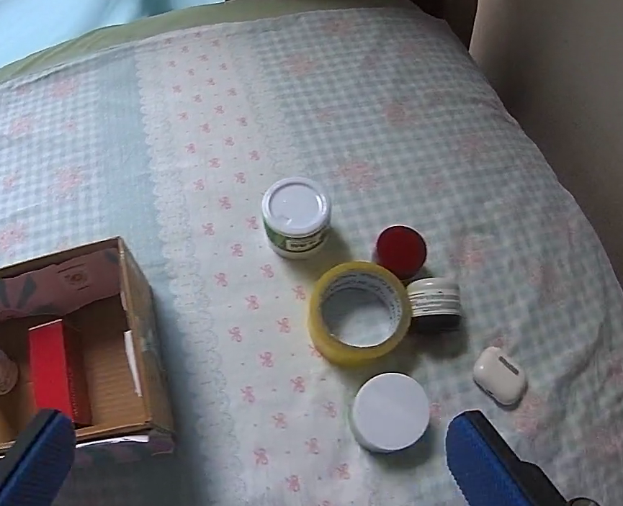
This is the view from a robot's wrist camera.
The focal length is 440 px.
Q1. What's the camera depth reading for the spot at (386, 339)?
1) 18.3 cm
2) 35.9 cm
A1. 2

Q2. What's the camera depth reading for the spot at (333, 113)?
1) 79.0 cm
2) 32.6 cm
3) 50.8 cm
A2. 3

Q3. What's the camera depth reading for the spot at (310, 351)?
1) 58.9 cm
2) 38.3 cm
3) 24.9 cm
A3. 2

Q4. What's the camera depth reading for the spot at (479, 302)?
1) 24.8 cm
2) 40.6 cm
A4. 2

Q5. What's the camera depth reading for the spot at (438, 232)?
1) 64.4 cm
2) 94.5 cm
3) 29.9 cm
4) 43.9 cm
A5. 4

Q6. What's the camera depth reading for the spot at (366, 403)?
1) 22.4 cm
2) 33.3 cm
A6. 2

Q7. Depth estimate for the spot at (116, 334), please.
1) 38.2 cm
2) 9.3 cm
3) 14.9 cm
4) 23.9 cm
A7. 1

